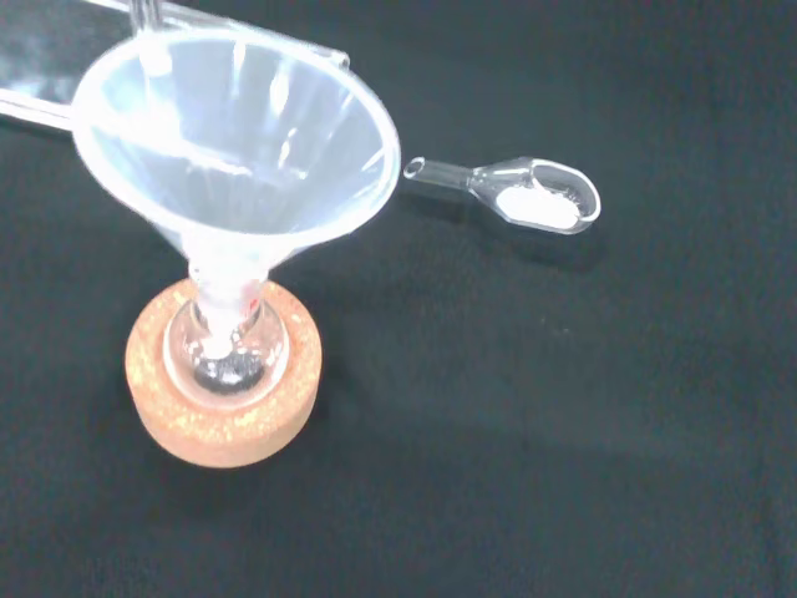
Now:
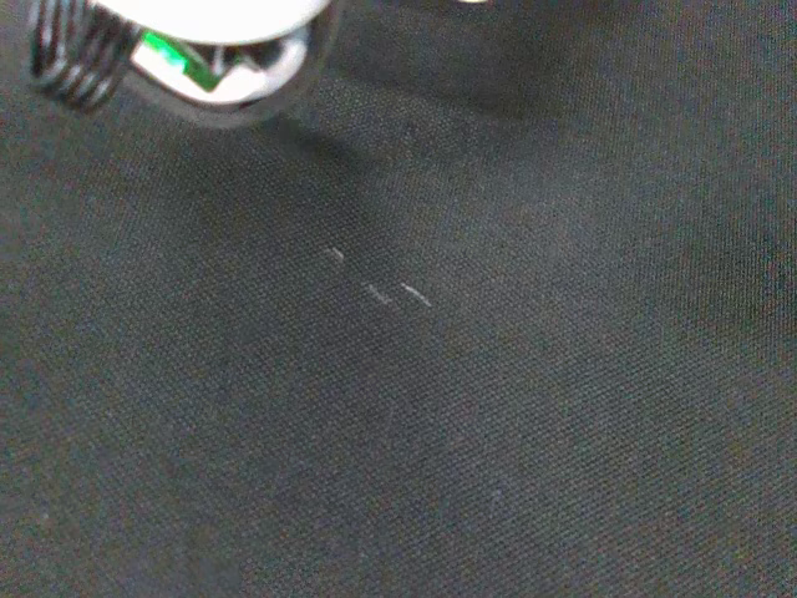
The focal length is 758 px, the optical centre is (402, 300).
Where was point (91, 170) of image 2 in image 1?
[466, 289]
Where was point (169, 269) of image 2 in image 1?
[498, 320]
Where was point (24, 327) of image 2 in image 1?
[460, 338]
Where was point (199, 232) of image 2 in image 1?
[503, 308]
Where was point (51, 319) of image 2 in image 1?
[468, 336]
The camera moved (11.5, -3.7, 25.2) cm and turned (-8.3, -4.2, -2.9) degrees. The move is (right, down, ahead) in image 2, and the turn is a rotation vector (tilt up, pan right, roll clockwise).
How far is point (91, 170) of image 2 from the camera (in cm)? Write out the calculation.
In image 1: (466, 289)
Lens distortion: small
With the camera's turn undone = (466, 289) rotated by (8.3, 4.2, 2.9) degrees = (527, 182)
Shift in x = 527 - 91 = 436 px
Pixels from centre = 527 - 402 = 125 px
Depth = (focal length * move right - pixels from centre * move ahead) / shift = (758 * 11.5 - 125 * 25.2) / 436 = (8717 - 3150) / 436 = 5567 / 436 = 12.8 cm
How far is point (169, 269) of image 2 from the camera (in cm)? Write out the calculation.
In image 1: (498, 320)
Lens distortion: small
With the camera's turn undone = (498, 320) rotated by (8.3, 4.2, 2.9) degrees = (558, 216)
Shift in x = 558 - 169 = 389 px
Pixels from centre = 558 - 402 = 156 px
Depth = (focal length * move right - pixels from centre * move ahead) / shift = (758 * 11.5 - 156 * 25.2) / 389 = (8717 - 3931.2) / 389 = 4785.8 / 389 = 12.3 cm
